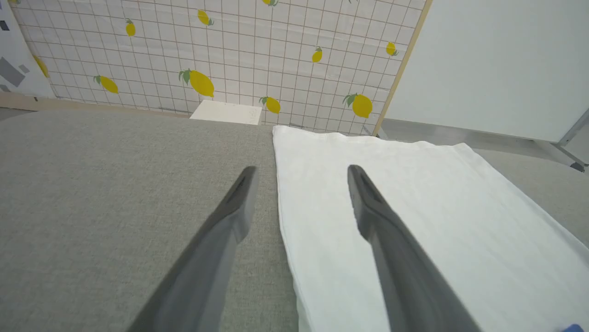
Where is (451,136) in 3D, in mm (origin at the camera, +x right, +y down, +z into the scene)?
(827, -112, 1171)

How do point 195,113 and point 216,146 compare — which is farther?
point 195,113

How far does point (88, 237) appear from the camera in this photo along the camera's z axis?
7.36 inches

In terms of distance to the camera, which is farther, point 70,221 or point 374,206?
point 70,221

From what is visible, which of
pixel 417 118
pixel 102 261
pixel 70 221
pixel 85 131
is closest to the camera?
pixel 102 261

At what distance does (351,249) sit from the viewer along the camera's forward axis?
20.8 cm

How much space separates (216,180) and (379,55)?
724 millimetres

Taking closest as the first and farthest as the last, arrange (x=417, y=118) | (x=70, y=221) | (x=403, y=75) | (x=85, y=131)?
(x=70, y=221), (x=85, y=131), (x=403, y=75), (x=417, y=118)

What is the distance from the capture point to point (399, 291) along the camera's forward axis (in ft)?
0.219

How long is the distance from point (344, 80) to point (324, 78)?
73mm

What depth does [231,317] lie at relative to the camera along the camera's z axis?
157mm

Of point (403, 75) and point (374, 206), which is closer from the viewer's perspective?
point (374, 206)

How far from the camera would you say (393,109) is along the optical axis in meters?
1.065

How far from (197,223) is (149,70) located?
80.7 centimetres

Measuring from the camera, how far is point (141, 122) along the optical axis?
1.114ft

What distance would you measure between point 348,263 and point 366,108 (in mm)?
769

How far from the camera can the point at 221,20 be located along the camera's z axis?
0.693 meters

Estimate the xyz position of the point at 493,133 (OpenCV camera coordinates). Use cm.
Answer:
(105.5, -12.7, 116.1)

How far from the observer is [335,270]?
190 millimetres

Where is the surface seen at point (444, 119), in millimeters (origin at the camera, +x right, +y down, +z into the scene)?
(744, -190, 1105)

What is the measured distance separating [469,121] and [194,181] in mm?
1326

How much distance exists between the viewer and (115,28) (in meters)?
0.701

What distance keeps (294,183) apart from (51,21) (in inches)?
39.51
